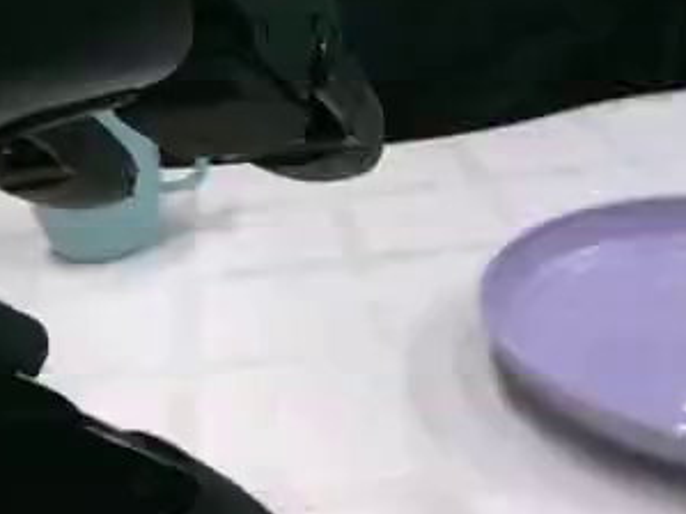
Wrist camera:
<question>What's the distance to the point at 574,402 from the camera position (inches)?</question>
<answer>12.2 inches</answer>
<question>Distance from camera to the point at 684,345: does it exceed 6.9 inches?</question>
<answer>Yes</answer>
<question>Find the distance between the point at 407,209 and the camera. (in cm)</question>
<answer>53.3 centimetres</answer>
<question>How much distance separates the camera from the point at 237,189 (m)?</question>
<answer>0.582 metres</answer>
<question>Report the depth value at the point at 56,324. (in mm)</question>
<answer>428 millimetres</answer>
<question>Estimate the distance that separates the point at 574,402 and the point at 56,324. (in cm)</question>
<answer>24.6 centimetres</answer>
